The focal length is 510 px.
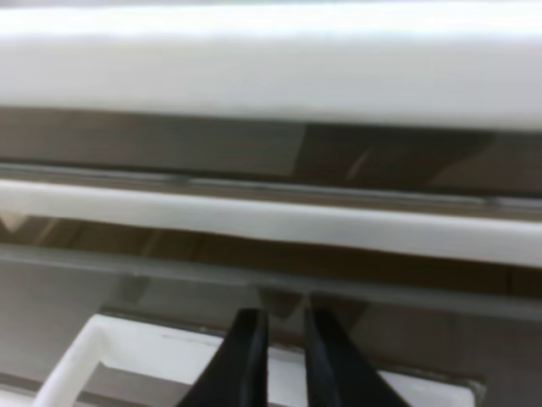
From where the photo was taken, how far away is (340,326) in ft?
0.342

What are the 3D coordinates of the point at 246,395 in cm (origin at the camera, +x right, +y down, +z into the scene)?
(-0.4, 3.0, 8.2)

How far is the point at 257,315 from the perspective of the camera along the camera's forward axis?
4.39 inches

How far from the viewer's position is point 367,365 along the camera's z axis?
9.0 cm

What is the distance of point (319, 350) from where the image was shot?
9.5 centimetres

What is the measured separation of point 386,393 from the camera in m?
0.081

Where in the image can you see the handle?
(128, 356)

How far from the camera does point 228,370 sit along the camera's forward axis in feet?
0.293

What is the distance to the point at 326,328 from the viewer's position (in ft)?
0.339

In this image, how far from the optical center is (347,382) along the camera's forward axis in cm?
8.4
